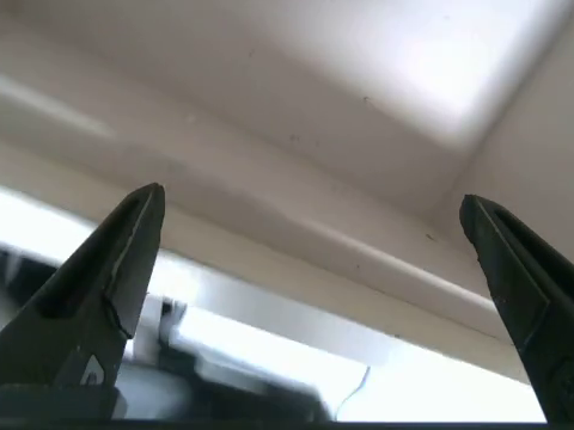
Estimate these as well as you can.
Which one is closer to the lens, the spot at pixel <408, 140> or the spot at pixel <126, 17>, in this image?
the spot at pixel <126, 17>
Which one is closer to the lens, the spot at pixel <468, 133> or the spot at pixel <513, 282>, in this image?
the spot at pixel <513, 282>
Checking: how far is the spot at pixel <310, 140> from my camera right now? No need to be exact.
30 cm
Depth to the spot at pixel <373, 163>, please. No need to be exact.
31 cm
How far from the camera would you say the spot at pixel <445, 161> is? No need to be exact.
32 cm
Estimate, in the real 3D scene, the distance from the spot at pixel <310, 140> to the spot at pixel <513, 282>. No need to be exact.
22 cm
